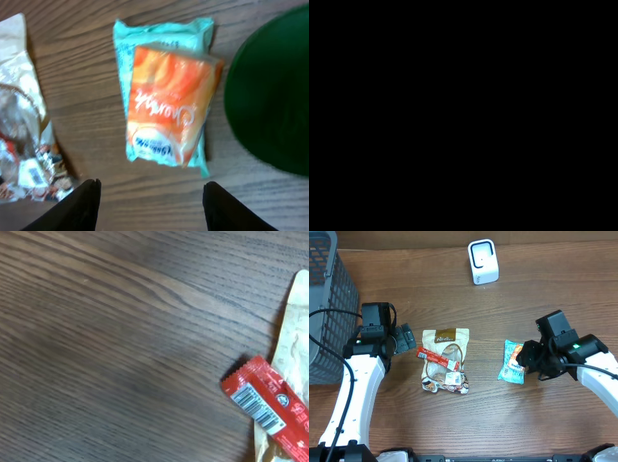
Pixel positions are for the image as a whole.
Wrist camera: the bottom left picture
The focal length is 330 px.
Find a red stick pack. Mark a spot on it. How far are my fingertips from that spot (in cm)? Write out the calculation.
Where the fingertips would meet: pixel (146, 414), depth ≈ 9.5 cm
Red stick pack: pixel (282, 417), depth ≈ 19.9 cm
Forward = object depth - fingertip depth = 19.9 - 9.5 = 10.4 cm
Right of the fingertips ≈ 8.1 cm
Down from the fingertips ≈ 3.9 cm
Total distance = √(forward² + right² + down²) = √(10.4² + 8.1² + 3.9²) = 13.7 cm
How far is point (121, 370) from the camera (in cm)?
22.3
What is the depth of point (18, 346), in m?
0.226
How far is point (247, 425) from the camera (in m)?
0.218
